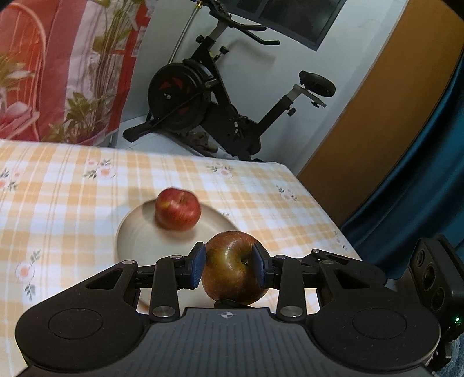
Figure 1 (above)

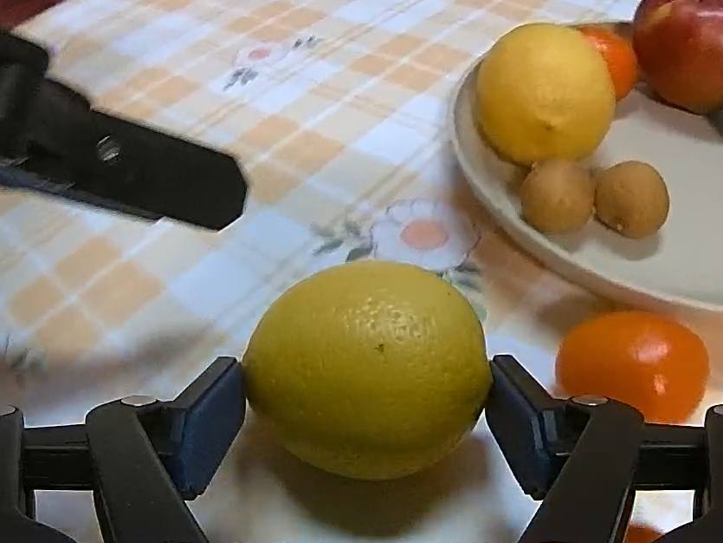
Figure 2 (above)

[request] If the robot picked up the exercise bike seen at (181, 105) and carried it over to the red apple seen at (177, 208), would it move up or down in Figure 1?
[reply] down
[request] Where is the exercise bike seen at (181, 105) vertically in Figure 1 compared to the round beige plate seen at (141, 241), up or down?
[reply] up
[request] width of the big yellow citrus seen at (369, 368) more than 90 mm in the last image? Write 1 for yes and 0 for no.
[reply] 0
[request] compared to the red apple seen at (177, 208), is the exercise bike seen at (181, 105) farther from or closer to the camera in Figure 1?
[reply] farther
